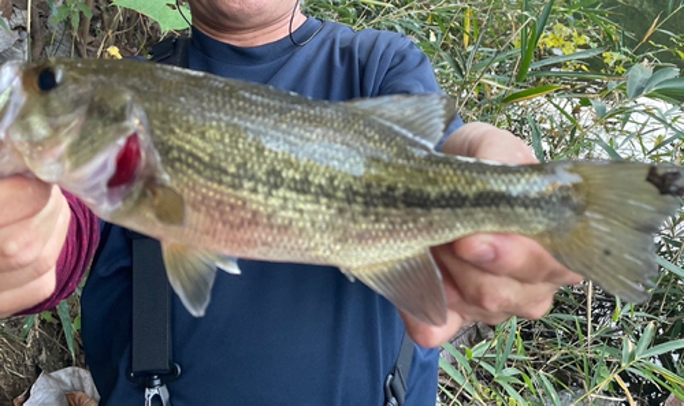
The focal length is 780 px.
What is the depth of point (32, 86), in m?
0.600
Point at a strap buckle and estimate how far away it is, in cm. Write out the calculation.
Position in the image: (155, 383)
Opposite edges: (130, 382), (179, 375)
Size in the image = √((179 − 130)² + (382 − 375)²) = 49 px
Physical size ≈ 5.0 cm
Depth = focal length × physical size / size in the image = 780 × 5.0 / 49 = 79.6 cm
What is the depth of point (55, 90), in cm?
60.1
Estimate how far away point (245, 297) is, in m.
0.794
